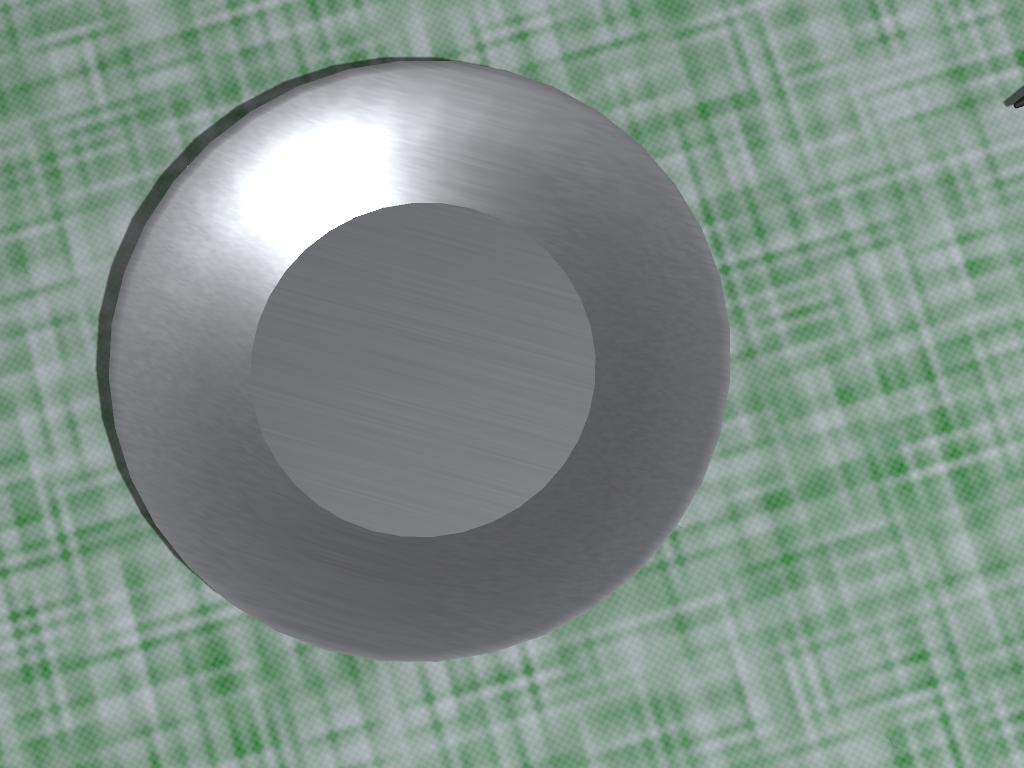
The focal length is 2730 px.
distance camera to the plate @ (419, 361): 80 centimeters
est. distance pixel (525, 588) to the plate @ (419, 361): 8 centimeters
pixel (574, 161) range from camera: 80 centimeters
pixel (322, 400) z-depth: 80 centimeters
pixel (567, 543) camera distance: 78 centimeters
